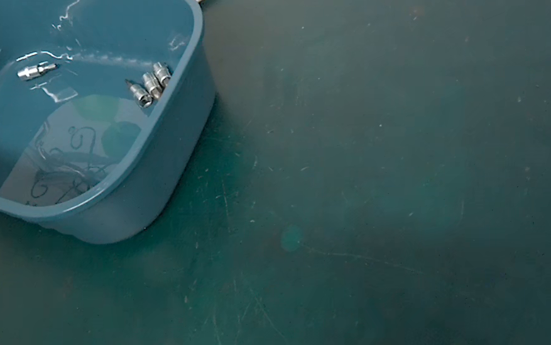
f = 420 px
Q1. I want to know how far the blue storage box @ [181, 150] is from the camera. Use cm. Tell me briefly.
A1. Close to 26.8 centimetres.

Q2. In this image, which is closer: the surface at [15, 75] or the surface at [524, 200]? Answer in a sentence.
A2. The surface at [524, 200] is nearer the lens.

Q3. Could you check which is nearer to the camera, the surface at [376, 28] or the surface at [401, 197]? Answer in a sentence.
A3. The surface at [401, 197] is closer.

Q4. Roughly how far is the surface at [137, 108] from the blue storage box @ [181, 150] in the actual scene? Use cm. Answer in a sentence.
A4. They're about 7.5 centimetres apart.

Q5. How far does the camera sit from the surface at [156, 147]? Use cm. Tell me briefly.
A5. Approximately 23.7 centimetres.

Q6. Please determine how far apart the surface at [15, 75] and the surface at [401, 197] are. Use cm. Tell me briefly.
A6. 33.7 centimetres

Q7. dist the surface at [166, 59] to the surface at [524, 200]? Use cm. Tell me briefly.
A7. Roughly 25.0 centimetres.

